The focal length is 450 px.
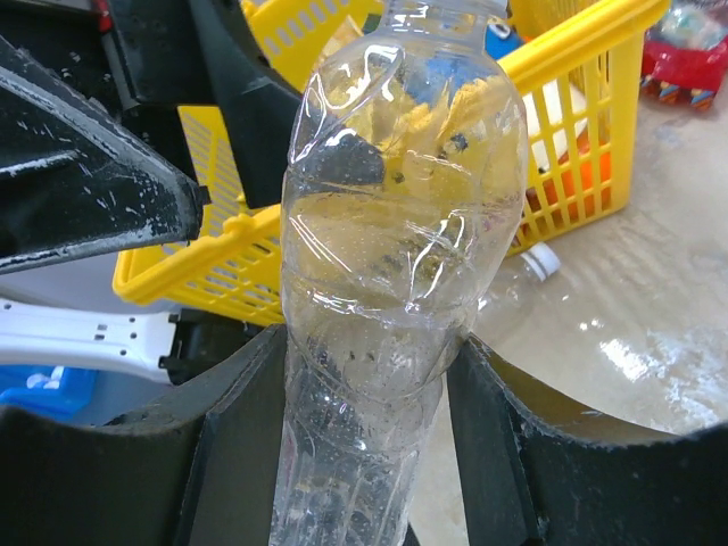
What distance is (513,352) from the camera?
42.1cm

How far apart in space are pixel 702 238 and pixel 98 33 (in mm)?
440

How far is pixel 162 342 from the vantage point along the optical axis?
436mm

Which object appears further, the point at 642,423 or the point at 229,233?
the point at 642,423

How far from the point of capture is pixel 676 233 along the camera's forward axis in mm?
387

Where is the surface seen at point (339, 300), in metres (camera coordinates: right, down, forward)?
(-0.008, 0.005, 0.106)

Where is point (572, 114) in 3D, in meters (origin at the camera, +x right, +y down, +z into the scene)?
(0.131, -0.109, 0.291)

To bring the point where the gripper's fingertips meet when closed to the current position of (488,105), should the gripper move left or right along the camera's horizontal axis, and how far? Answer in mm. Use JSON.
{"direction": "right", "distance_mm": 27}

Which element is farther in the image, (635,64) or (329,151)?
(635,64)

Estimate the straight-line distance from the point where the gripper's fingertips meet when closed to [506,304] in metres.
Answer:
0.32

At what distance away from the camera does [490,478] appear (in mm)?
94

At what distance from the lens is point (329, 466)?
0.408 ft

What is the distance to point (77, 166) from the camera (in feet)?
0.34

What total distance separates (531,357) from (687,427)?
126mm

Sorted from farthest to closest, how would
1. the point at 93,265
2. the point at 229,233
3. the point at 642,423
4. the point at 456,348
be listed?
1. the point at 93,265
2. the point at 642,423
3. the point at 229,233
4. the point at 456,348

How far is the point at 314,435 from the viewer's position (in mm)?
122

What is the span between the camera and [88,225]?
0.11 metres

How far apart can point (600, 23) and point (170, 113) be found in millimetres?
214

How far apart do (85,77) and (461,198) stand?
0.16m

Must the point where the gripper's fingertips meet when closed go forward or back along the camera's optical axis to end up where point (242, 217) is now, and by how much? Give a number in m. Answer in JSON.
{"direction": "forward", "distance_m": 0.167}

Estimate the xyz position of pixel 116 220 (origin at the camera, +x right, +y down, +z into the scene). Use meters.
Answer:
(-0.060, -0.014, 0.104)

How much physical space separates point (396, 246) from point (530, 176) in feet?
0.92

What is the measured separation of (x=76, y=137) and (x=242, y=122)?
0.10m

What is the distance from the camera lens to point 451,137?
0.10 m

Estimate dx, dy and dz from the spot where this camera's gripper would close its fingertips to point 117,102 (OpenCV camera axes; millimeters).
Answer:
(-101, -89, 27)

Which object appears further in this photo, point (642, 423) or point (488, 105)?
point (642, 423)

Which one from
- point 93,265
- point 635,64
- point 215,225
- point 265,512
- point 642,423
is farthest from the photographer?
point 93,265
